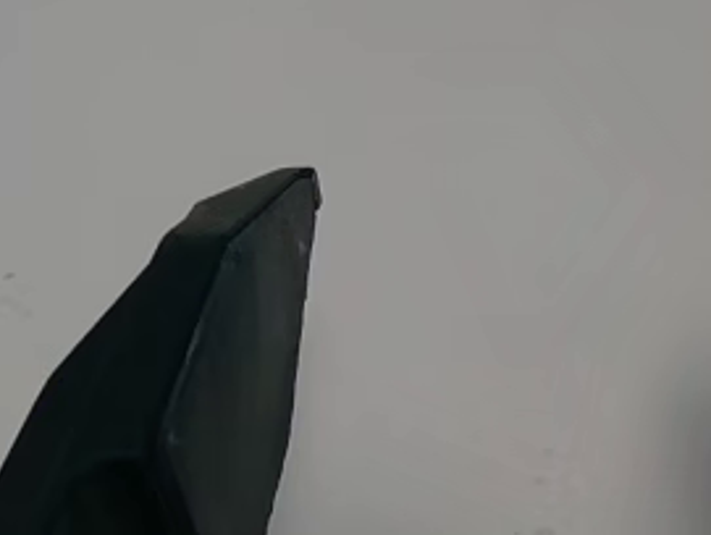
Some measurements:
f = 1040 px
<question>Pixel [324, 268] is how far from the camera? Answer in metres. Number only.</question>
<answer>0.201</answer>
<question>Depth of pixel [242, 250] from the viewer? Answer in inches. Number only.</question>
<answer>4.1</answer>
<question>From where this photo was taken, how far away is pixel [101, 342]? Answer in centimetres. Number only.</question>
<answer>9.4</answer>
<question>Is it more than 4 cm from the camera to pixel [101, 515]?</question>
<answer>yes</answer>
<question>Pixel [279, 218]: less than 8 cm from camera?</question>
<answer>no</answer>
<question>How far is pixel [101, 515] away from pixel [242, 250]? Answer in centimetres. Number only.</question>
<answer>3.0</answer>
